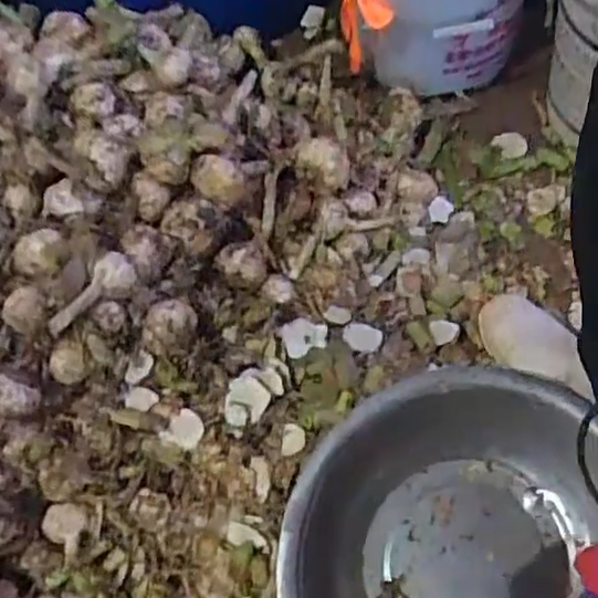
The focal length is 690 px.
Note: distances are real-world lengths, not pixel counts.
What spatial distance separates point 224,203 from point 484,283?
301 millimetres

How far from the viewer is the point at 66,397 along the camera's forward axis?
26.86 inches

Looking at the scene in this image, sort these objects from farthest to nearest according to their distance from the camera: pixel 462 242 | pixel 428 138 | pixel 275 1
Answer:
pixel 275 1, pixel 428 138, pixel 462 242

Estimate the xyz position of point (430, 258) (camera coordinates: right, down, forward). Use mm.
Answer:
(150, -45, 768)

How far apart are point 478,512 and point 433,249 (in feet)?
0.989

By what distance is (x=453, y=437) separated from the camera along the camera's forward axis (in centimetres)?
61.5

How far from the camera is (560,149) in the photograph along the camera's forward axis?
0.845m

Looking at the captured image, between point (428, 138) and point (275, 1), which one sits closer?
point (428, 138)

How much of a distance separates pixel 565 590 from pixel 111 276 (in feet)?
1.649

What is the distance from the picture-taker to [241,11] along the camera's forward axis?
1104 mm

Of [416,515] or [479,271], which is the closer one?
[416,515]

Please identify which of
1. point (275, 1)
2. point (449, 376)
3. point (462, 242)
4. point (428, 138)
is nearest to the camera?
point (449, 376)

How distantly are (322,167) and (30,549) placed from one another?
18.46 inches

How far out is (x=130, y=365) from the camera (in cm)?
67.2

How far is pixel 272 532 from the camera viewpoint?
63.1cm

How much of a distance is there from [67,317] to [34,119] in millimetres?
224

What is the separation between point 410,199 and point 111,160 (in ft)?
1.068

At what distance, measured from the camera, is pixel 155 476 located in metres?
0.671

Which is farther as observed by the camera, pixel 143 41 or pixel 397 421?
pixel 143 41

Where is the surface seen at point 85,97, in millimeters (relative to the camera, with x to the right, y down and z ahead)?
(-211, -202, 755)

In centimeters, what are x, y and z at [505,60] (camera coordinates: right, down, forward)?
(26.8, -30.5, 88.1)

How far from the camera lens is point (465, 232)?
30.93 inches

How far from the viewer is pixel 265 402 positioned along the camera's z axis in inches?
26.04
